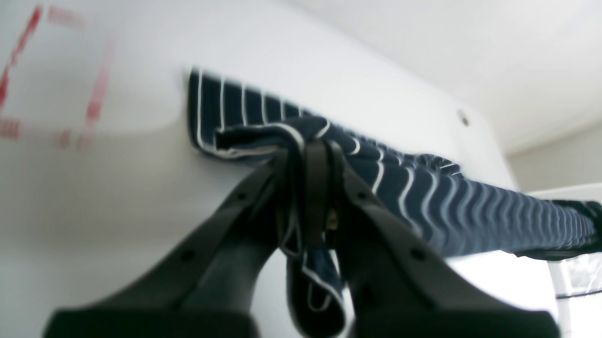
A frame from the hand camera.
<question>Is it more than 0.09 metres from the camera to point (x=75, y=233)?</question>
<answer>Yes</answer>
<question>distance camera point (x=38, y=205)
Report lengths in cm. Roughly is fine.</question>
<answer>20 centimetres</answer>
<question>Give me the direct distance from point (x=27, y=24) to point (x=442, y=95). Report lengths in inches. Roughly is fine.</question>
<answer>33 inches</answer>
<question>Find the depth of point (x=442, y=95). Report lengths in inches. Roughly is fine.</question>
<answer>29 inches</answer>
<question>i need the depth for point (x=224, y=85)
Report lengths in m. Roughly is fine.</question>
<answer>0.32 metres</answer>
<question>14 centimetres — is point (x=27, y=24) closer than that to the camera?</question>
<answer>No</answer>
